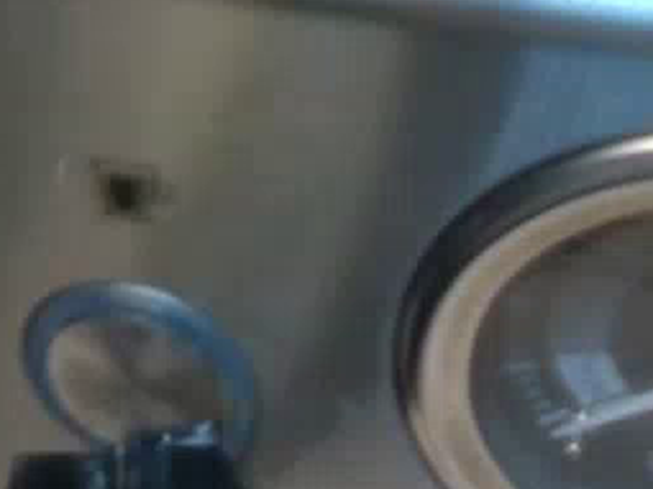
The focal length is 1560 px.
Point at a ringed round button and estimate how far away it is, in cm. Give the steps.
Location: (121, 359)
Edge pixels: (24, 354), (251, 375)
Span in the image = √((251 - 24)² + (375 - 354)²) = 228 px
Real span ≈ 1.9 cm
Depth = focal length × real span / span in the image = 1560 × 1.9 / 228 = 13.0 cm
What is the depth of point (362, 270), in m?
0.111
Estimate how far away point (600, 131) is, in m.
0.097
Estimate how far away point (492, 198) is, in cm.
10.3
